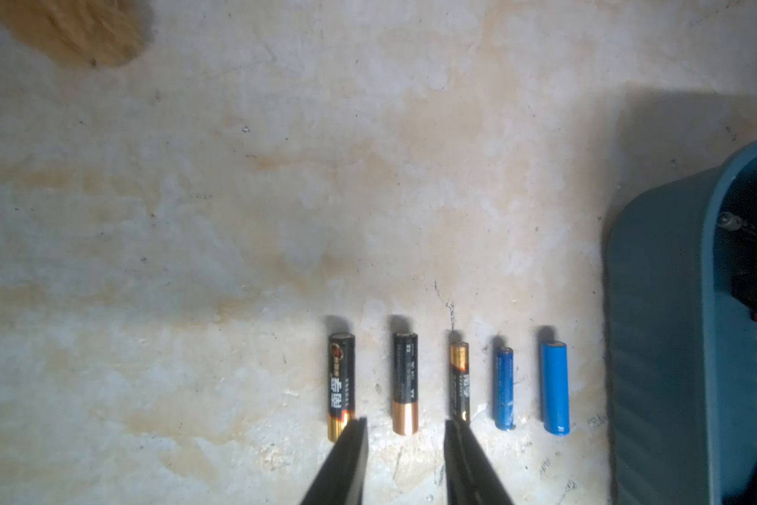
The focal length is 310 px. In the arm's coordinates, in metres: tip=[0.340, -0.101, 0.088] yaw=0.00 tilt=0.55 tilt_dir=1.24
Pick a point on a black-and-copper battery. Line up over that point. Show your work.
Black-and-copper battery: at (404, 390)
Going straight down, the gripper lands at: (391, 370)
Gap right in the picture ~ 0.007 m
Gap up in the picture ~ -0.009 m
Picture right, in the arm's axes = (cos(yaw), sin(yaw)) = (cos(0.00), sin(0.00)) = (1.000, 0.000)
Picture up, in the arm's axes = (-sin(yaw), cos(yaw)) = (0.000, 1.000)
Move = gap right * picture right + gap up * picture up = 0.007 * (1.000, 0.000) + (-0.009) * (0.000, 1.000) = (0.007, -0.009) m
New position = tip + move = (0.340, -0.101) + (0.007, -0.009) = (0.347, -0.110) m
Distance to move = sqrt(0.007**2 + (-0.009)**2) = 0.011 m
Already lined up (within 0.02 m)? 0.011 < 0.02, so yes
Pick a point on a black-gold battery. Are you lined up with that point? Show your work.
Black-gold battery: at (341, 341)
Going straight down, the gripper lands at: (391, 370)
Gap right in the picture ~ -0.025 m
Gap up in the picture ~ 0.016 m
Picture right, in the arm's axes = (cos(yaw), sin(yaw)) = (cos(0.00), sin(0.00)) = (1.000, 0.000)
Picture up, in the arm's axes = (-sin(yaw), cos(yaw)) = (0.000, 1.000)
Move = gap right * picture right + gap up * picture up = -0.025 * (1.000, 0.000) + 0.016 * (0.000, 1.000) = (-0.025, 0.016) m
New position = tip + move = (0.340, -0.101) + (-0.025, 0.016) = (0.315, -0.085) m
Distance to move = sqrt((-0.025)**2 + 0.016**2) = 0.030 m
Lined up (within 0.02 m)? 0.030 >= 0.02, so no
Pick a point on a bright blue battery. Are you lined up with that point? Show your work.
Bright blue battery: at (553, 351)
Going straight down, the gripper lands at: (391, 370)
Gap right in the picture ~ 0.093 m
Gap up in the picture ~ 0.005 m
Picture right, in the arm's axes = (cos(yaw), sin(yaw)) = (cos(0.00), sin(0.00)) = (1.000, 0.000)
Picture up, in the arm's axes = (-sin(yaw), cos(yaw)) = (0.000, 1.000)
Move = gap right * picture right + gap up * picture up = 0.093 * (1.000, 0.000) + 0.005 * (0.000, 1.000) = (0.093, 0.005) m
New position = tip + move = (0.340, -0.101) + (0.093, 0.005) = (0.433, -0.096) m
Distance to move = sqrt(0.093**2 + 0.005**2) = 0.093 m
Lined up (within 0.02 m)? 0.093 >= 0.02, so no
